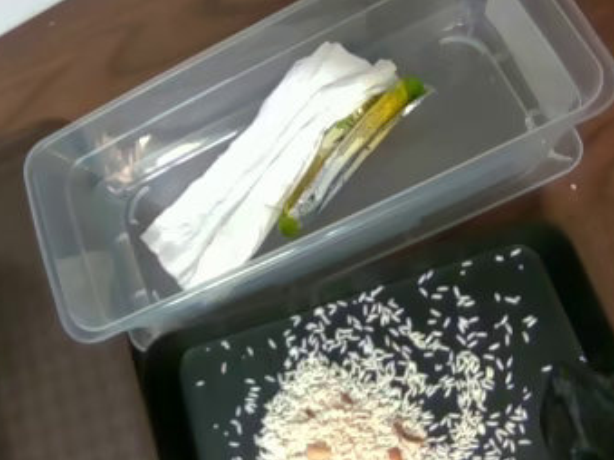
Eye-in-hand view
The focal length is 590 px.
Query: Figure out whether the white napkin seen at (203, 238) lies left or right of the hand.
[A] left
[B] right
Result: [A]
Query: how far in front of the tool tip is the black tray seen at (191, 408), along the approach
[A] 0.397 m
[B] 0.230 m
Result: [B]
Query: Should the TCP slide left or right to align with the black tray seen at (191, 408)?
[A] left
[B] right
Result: [A]
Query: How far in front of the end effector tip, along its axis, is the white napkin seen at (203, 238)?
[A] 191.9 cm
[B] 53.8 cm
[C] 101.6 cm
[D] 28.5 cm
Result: [D]
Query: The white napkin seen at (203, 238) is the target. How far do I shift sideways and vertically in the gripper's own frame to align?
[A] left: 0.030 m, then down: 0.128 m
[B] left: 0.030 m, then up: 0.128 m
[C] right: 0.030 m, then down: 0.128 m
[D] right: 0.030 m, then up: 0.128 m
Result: [A]
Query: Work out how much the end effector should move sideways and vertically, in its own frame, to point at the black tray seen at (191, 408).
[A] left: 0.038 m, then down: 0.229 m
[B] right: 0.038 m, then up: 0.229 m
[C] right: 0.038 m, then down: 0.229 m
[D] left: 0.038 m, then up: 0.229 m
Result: [A]
